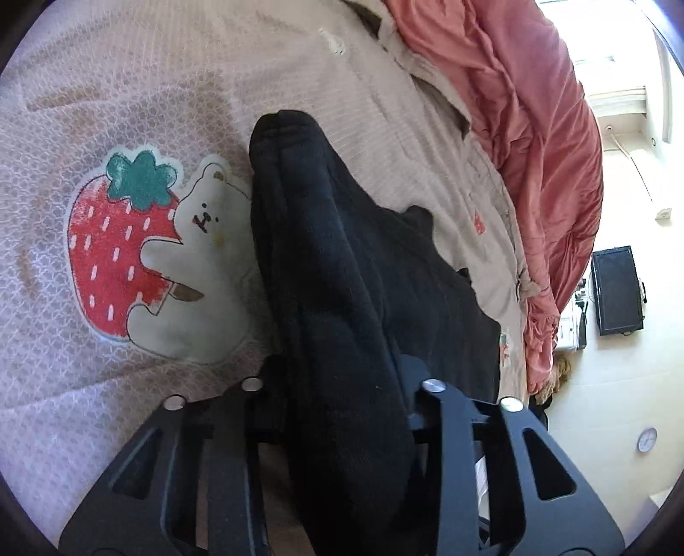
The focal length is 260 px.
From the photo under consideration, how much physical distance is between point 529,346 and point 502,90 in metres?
0.93

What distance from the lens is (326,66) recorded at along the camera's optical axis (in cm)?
15.6

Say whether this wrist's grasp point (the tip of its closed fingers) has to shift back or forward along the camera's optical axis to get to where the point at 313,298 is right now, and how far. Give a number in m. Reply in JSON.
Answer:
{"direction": "back", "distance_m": 0.045}

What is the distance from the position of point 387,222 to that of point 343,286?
0.09m

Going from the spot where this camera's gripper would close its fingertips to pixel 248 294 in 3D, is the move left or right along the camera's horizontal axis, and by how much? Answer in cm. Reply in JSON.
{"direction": "left", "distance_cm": 4.0}

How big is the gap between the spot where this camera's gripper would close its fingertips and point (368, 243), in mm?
54

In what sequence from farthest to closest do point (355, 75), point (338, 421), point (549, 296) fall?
1. point (549, 296)
2. point (355, 75)
3. point (338, 421)

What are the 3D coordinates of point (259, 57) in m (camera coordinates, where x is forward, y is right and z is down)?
(0.110, -0.048, -0.126)

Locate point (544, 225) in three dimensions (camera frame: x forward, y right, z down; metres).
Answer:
(0.661, 0.662, -0.155)

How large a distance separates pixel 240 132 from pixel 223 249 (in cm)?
5.7

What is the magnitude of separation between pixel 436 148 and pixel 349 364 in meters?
0.30

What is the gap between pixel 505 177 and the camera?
518 millimetres

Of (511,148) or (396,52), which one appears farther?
(511,148)

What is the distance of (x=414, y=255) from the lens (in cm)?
17.9

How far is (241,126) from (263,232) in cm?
5.7

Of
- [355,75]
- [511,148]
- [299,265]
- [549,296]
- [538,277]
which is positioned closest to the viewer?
[299,265]

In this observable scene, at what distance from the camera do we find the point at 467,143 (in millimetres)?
378

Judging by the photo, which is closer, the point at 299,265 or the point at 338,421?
the point at 338,421

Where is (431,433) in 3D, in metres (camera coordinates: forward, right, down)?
(0.064, 0.026, 0.047)

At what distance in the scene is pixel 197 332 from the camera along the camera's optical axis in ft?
0.29

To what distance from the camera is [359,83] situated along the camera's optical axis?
184mm

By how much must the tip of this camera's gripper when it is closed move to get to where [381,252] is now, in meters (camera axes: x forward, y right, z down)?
(0.020, 0.023, -0.047)

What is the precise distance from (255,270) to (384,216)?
0.286 feet

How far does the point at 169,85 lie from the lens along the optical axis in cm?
7.6

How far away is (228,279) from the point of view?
4.00 inches

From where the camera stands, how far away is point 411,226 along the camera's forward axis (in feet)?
0.60

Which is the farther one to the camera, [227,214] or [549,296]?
[549,296]
